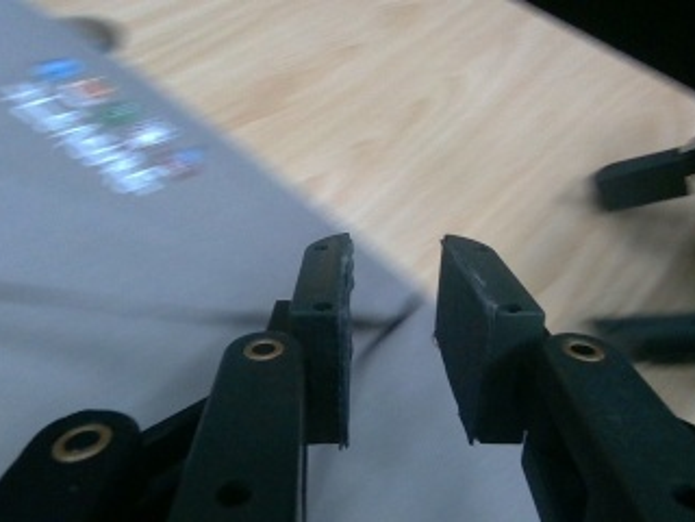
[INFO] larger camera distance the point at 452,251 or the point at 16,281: The point at 16,281
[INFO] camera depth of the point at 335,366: 7.9 centimetres
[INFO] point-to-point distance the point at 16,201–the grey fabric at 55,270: 4.4 centimetres
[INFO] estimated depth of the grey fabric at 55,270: 18.9 centimetres
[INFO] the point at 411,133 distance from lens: 25.0 centimetres
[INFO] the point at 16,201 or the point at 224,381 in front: The point at 224,381
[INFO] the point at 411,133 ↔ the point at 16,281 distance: 19.2 centimetres
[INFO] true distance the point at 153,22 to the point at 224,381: 28.8 centimetres
